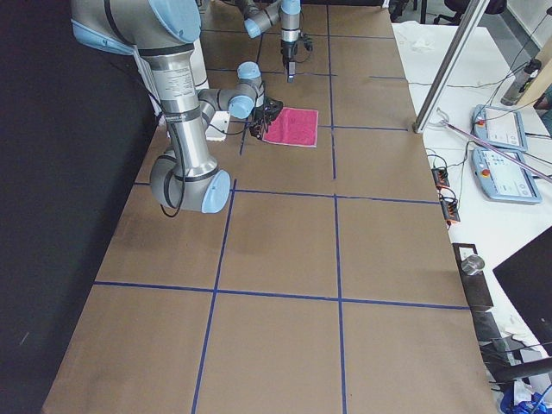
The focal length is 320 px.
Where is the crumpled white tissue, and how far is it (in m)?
(423, 46), 2.032 m
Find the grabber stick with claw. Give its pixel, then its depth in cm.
(447, 123), 162.8 cm
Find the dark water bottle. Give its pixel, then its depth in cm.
(532, 67), 155.9 cm
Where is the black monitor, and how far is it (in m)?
(527, 273), 0.878 m
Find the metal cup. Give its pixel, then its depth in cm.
(472, 265), 108.6 cm
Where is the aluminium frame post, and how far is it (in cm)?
(446, 74), 119.3 cm
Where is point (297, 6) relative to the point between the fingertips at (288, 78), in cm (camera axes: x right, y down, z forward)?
2.5, -19.5, -23.0
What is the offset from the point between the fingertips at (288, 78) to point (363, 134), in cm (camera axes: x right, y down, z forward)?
33.8, 26.9, -3.8
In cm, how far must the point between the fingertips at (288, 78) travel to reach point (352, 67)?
47.3
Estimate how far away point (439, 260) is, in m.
1.084
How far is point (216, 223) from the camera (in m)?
1.164
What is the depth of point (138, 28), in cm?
61.3
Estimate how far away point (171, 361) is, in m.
0.907
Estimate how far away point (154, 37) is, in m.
0.616
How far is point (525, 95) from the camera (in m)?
1.661
